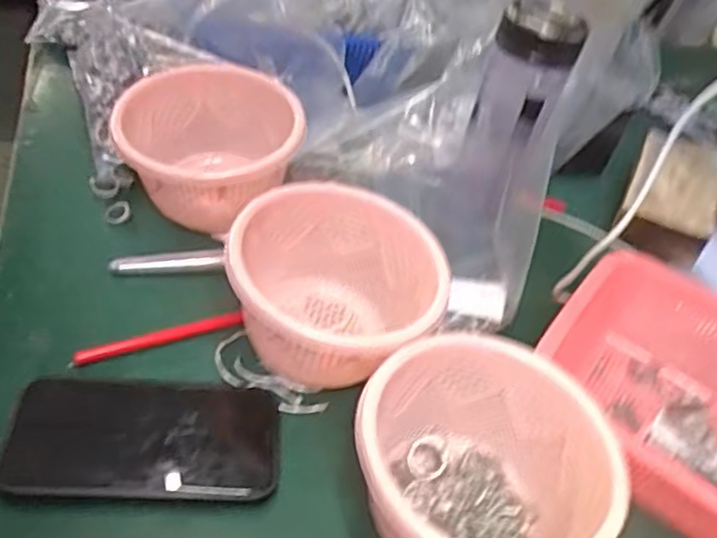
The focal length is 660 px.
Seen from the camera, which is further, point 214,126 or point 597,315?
point 214,126

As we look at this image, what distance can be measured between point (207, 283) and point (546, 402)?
26.4cm

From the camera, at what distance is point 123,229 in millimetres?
538

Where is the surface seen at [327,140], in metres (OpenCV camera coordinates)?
(-0.027, -0.114, 0.590)

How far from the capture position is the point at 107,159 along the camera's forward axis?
0.580 m

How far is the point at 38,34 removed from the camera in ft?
2.223

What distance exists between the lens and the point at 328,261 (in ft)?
1.759

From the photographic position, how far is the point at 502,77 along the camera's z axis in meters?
0.530

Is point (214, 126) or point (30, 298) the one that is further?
point (214, 126)

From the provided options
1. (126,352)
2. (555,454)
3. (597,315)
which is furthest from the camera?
(597,315)

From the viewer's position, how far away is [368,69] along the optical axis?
661mm

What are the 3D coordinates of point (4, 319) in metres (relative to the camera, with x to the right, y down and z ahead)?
(-0.243, 0.035, 0.455)

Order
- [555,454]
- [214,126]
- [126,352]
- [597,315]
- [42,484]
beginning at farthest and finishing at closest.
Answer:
1. [214,126]
2. [597,315]
3. [126,352]
4. [555,454]
5. [42,484]

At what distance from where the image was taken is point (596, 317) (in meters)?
0.512

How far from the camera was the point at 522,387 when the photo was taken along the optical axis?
41.8 cm

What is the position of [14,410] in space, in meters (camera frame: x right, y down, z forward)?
(-0.204, 0.084, 0.393)

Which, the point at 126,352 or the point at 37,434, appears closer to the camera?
the point at 37,434

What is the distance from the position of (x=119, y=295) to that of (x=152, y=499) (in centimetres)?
16.9

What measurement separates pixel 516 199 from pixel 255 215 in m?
0.217

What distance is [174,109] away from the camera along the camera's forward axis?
55.9 centimetres

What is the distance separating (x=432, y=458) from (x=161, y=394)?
0.181 m

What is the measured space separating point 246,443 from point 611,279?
0.305 metres

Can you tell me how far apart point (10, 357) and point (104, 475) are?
11.4cm
